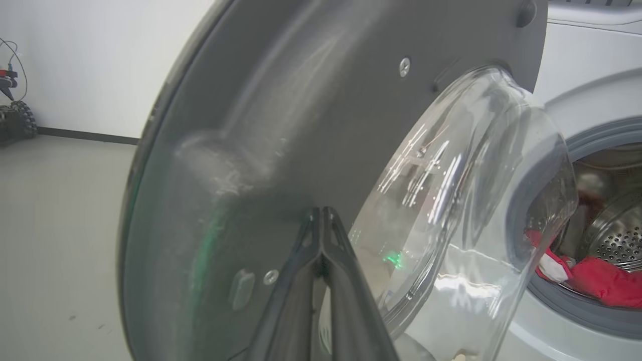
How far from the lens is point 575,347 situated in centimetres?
37.8

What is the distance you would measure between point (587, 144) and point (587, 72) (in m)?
0.101

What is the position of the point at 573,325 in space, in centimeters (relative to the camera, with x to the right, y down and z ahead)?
(42.4, 22.5, 38.2)

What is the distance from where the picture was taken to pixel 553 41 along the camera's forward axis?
0.348 meters

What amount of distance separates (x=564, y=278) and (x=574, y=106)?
30.1 cm

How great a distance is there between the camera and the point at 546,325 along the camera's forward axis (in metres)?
0.406

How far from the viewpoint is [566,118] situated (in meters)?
0.343

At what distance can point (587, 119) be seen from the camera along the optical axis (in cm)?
32.5

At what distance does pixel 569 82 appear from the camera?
1.105 ft

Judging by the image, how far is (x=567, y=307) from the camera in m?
0.391

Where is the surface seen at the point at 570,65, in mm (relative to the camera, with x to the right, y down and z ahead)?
(365, -186, 334)

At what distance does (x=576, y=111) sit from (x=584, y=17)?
0.136 m

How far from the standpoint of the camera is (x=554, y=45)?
0.348m

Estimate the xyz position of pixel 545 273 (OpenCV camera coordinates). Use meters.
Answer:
(0.401, 0.145, 0.418)

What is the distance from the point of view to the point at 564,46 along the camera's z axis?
1.110 feet

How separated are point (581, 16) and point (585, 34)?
0.099 feet
